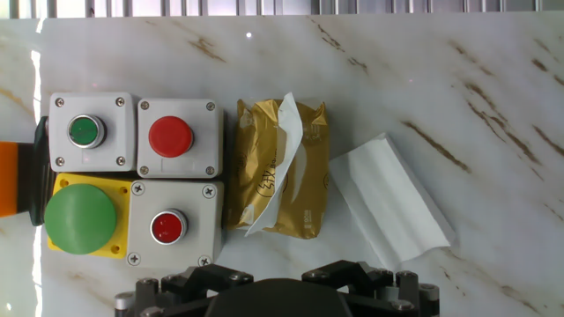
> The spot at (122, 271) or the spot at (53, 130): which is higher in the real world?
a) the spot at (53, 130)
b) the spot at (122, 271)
a) the spot at (53, 130)
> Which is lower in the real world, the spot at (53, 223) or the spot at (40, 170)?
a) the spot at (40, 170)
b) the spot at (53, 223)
a) the spot at (40, 170)
